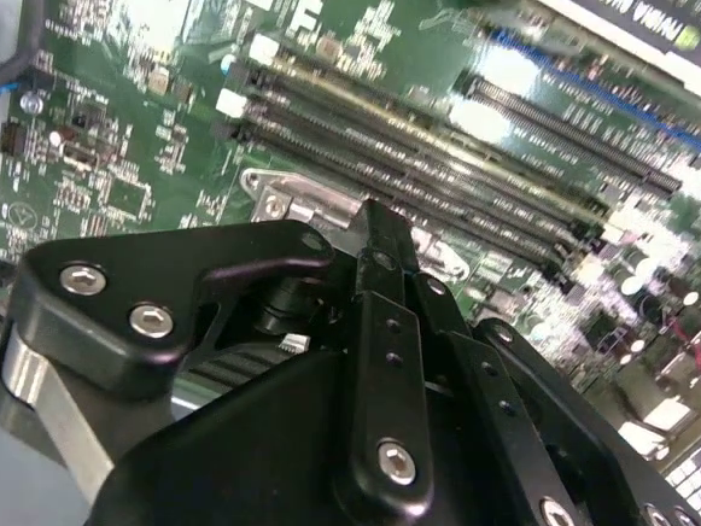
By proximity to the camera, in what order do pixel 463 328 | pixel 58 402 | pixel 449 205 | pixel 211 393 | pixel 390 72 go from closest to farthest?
pixel 58 402, pixel 463 328, pixel 390 72, pixel 449 205, pixel 211 393

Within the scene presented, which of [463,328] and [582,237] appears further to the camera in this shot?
[582,237]

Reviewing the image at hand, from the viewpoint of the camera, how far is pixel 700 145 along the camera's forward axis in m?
0.178

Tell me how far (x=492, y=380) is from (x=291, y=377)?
4.0cm

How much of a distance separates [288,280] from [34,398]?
0.052m

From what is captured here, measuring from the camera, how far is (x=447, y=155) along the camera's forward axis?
0.183 m

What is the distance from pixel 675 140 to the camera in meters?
0.180

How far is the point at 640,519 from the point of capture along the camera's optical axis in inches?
3.13

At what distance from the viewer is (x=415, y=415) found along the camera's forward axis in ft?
0.247

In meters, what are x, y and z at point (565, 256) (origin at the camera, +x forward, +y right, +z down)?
(0.192, 0.086, -0.003)

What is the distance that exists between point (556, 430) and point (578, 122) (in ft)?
0.403

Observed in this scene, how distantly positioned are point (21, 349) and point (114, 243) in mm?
22

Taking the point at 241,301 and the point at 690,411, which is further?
the point at 690,411

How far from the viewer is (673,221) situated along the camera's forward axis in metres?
0.195

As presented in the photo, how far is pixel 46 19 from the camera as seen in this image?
0.547 feet

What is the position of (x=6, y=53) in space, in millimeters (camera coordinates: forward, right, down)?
(183, -135, -82)

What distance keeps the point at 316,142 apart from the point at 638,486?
144 mm

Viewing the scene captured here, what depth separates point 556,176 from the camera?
7.38 inches

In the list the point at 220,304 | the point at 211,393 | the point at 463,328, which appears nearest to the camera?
the point at 220,304

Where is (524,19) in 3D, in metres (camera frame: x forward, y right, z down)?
(0.110, 0.041, -0.057)

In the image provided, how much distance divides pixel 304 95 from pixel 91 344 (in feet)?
0.426

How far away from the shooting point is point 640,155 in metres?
0.183

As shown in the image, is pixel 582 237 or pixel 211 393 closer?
pixel 582 237
